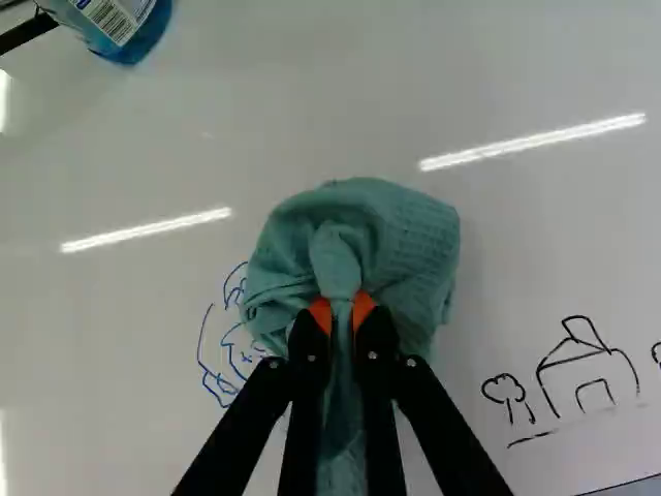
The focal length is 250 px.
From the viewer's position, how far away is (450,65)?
0.749 ft

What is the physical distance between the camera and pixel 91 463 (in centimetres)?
22.7

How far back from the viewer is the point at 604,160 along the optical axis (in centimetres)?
20.4

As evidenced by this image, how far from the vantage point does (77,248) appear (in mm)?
254

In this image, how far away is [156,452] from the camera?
0.728 ft

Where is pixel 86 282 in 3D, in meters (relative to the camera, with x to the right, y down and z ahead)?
(-0.261, 0.027, 0.248)

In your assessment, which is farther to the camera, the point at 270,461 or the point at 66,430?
the point at 66,430

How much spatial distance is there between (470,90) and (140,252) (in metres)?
0.352

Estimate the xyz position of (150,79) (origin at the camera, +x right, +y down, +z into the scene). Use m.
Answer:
(-0.209, -0.196, 0.266)

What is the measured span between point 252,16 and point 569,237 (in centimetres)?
37.8

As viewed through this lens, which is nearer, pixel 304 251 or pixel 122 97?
pixel 304 251

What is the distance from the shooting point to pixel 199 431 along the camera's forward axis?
220 mm

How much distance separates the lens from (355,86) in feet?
0.778

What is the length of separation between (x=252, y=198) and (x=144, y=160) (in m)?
0.130

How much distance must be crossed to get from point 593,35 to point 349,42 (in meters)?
0.230

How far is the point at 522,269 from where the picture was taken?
7.99 inches

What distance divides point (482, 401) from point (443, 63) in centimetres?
30.0

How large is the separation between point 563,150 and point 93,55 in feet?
1.685

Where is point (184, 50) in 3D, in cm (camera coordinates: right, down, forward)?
(-17.0, -22.7, 26.5)

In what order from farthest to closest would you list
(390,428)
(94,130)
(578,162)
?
(94,130), (578,162), (390,428)

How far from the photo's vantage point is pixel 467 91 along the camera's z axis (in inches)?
8.82

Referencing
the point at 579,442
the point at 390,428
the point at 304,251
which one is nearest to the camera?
the point at 390,428

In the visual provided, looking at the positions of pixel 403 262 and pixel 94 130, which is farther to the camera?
pixel 94 130
